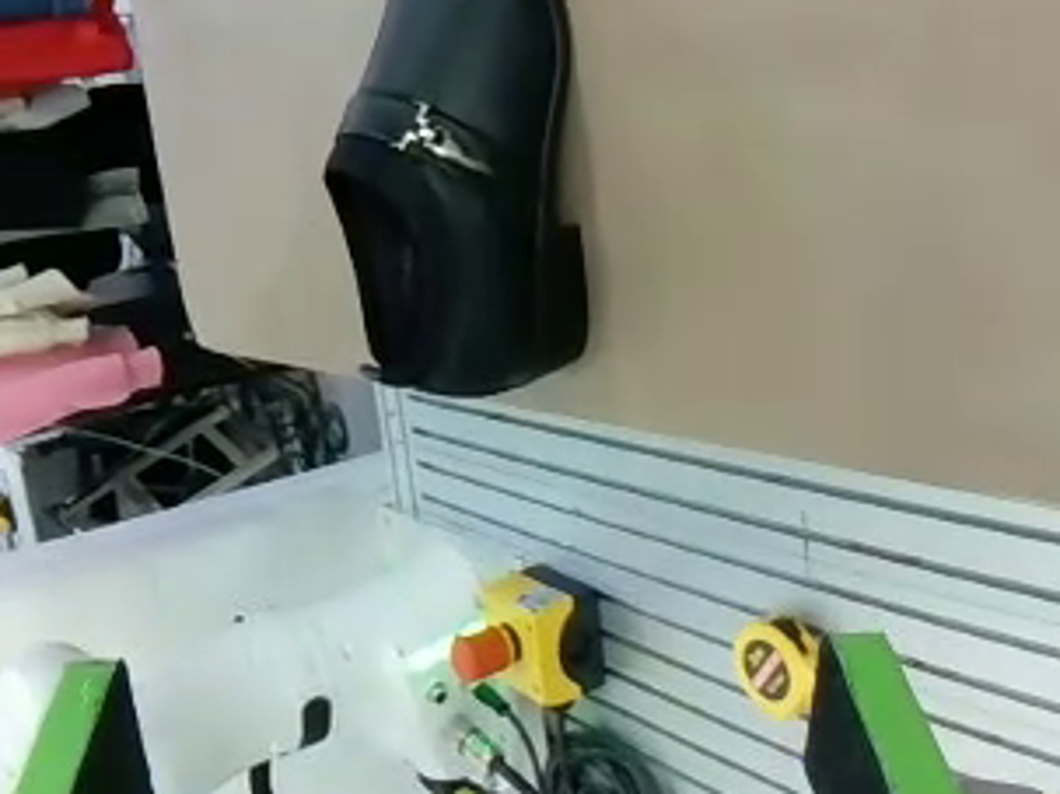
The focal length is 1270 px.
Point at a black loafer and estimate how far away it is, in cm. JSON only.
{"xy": [449, 138], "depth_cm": 55.1}
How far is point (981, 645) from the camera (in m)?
0.60
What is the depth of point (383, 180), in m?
0.57
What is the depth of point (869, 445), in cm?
46.5
